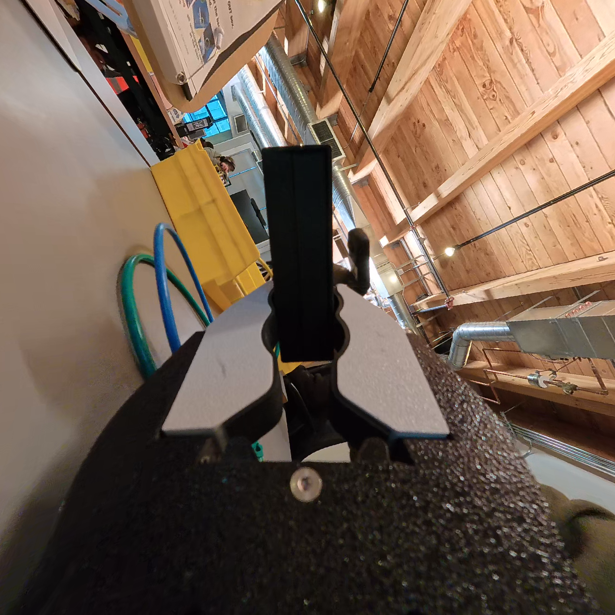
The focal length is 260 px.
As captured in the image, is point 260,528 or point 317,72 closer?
point 260,528

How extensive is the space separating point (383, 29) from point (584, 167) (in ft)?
8.83

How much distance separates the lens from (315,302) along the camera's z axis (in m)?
0.11

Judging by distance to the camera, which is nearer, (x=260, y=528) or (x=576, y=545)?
(x=260, y=528)

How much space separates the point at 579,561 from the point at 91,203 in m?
0.52

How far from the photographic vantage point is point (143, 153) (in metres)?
0.47

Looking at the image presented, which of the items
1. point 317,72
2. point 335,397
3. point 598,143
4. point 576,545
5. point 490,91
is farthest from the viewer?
point 317,72

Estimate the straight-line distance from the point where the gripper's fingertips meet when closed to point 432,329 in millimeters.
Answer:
5001

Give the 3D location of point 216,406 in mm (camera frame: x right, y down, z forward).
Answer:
(-24, 26, 67)

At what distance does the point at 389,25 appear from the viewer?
2929 mm

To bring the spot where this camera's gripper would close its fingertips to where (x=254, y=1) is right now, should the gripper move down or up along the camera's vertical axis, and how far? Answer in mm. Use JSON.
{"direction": "up", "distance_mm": 395}

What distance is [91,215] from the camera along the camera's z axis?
0.543 ft

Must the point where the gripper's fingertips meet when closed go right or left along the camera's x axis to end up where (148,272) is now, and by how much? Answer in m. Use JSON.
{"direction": "left", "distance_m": 0.132}

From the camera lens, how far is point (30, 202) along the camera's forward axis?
0.12 metres

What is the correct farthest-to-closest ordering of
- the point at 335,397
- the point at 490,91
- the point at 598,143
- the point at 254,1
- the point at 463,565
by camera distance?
the point at 490,91 → the point at 598,143 → the point at 254,1 → the point at 335,397 → the point at 463,565

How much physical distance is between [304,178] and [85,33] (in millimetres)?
3772

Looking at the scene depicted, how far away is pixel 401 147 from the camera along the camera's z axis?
357.8cm

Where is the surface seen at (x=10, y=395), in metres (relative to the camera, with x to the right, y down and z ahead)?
(-0.081, 0.024, 0.070)

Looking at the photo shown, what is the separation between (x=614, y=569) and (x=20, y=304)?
1.537 feet

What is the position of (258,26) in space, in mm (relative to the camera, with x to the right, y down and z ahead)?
(-70, -408, 374)

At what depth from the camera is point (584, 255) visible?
2.26 metres

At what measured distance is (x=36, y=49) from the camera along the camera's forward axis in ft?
0.69

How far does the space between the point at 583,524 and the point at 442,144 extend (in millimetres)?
3667

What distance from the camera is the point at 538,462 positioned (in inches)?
112.60

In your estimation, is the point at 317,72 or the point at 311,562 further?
the point at 317,72

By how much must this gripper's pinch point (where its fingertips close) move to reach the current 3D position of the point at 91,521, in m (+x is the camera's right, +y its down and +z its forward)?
(-0.039, 0.050, -0.096)

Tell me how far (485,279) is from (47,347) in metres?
4.03
